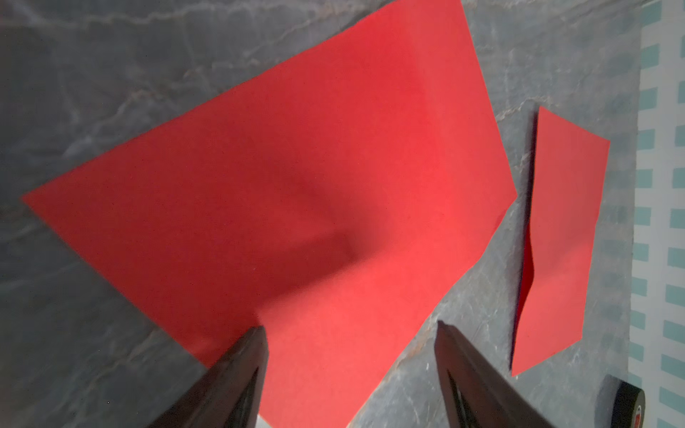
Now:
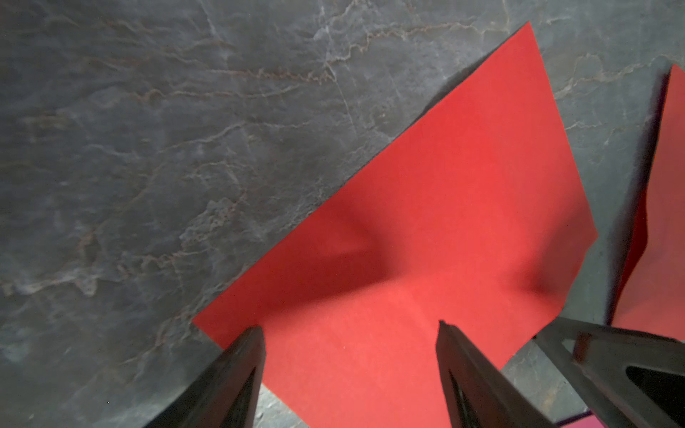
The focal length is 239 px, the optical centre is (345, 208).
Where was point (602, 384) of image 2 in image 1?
out of view
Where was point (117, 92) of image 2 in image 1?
out of view
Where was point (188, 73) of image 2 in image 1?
out of view
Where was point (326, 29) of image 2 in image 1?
[89, 139]
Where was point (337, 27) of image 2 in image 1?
[108, 134]
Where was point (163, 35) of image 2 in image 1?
out of view
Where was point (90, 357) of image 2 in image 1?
out of view
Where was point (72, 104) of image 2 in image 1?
out of view
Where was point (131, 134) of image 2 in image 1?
out of view
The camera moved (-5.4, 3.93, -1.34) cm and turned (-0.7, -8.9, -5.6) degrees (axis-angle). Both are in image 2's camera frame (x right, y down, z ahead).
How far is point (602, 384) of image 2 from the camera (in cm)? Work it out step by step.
Same point in image 1: out of view, so can't triangulate
Estimated depth: about 12.3 cm
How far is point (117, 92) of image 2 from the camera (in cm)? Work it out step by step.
Same point in image 1: out of view, so can't triangulate
Estimated depth: about 7.4 cm
